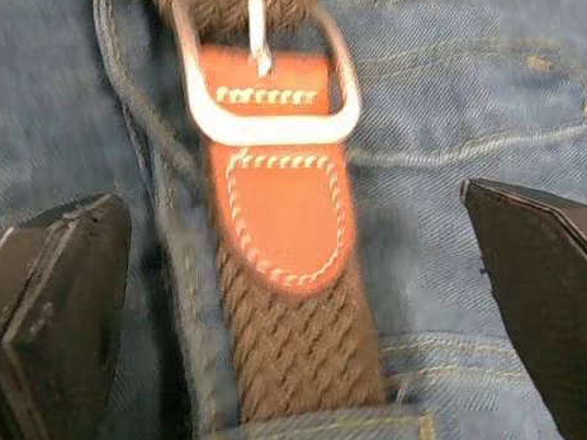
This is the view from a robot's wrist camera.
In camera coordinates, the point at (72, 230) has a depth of 71 mm.
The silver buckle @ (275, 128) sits 110 mm from the camera.
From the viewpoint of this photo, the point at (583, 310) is 72 mm away.
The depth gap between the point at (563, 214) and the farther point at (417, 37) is 100 mm.
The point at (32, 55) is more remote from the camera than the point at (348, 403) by 27 mm.
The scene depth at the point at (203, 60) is 109 mm.
